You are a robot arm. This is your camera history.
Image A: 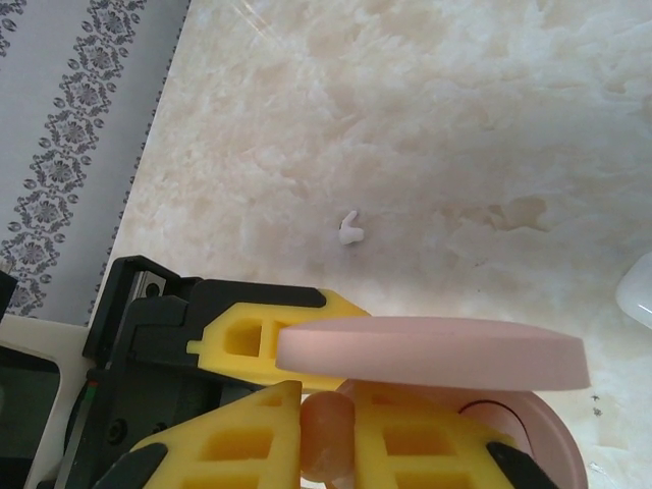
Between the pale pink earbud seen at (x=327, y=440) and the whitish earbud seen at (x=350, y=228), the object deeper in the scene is the whitish earbud.
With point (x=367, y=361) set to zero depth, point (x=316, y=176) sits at 33.9 centimeters.
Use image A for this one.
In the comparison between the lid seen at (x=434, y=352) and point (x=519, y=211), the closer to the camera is the lid seen at (x=434, y=352).
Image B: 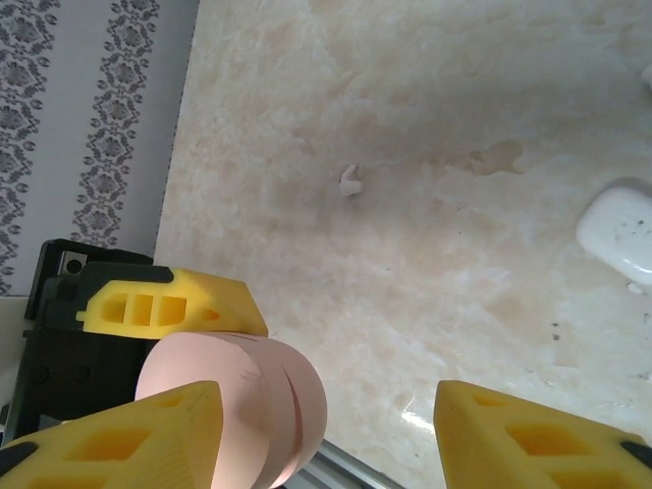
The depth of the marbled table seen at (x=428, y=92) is 35.5 centimeters.
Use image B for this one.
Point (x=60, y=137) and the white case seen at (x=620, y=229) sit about 68.6 centimeters from each other.
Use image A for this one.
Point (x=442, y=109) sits 34.9 centimeters from the camera.
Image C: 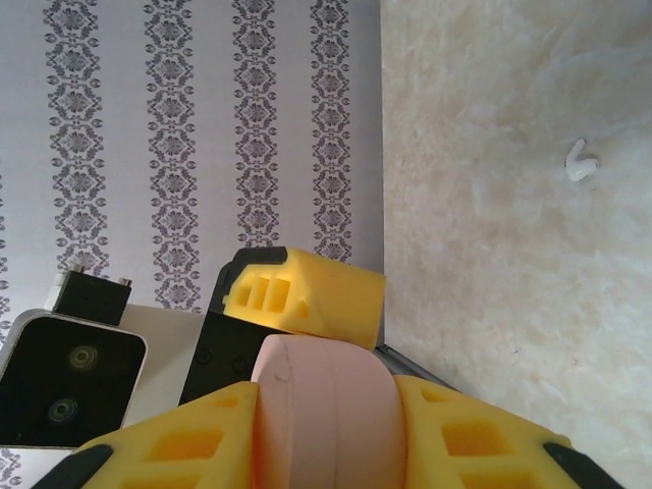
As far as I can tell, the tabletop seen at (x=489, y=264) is 42.7 centimeters from the camera.
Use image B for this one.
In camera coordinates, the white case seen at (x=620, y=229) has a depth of 23.7 centimeters.
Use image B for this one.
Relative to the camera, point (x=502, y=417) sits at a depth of 7.1 centimeters.
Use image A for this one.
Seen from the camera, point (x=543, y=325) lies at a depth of 27.0 centimeters.
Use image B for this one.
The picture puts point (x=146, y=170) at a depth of 68.7 centimeters.
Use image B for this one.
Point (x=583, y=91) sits 27.6 centimeters from the camera.
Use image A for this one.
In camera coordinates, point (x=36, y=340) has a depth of 10.9 centimeters.
